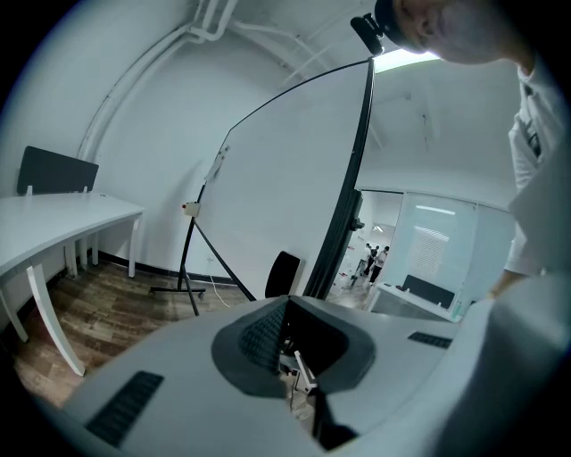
How far is the spot at column 377, row 186 from where the picture was taken in m? Answer in JSON. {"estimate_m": 2.24}
From the camera, how far is the spot at column 399, row 300 in m? Answer in JSON. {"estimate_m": 1.19}
In this picture, how far from the camera is the spot at column 215, row 266 in m? Answer in JSON. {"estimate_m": 1.61}
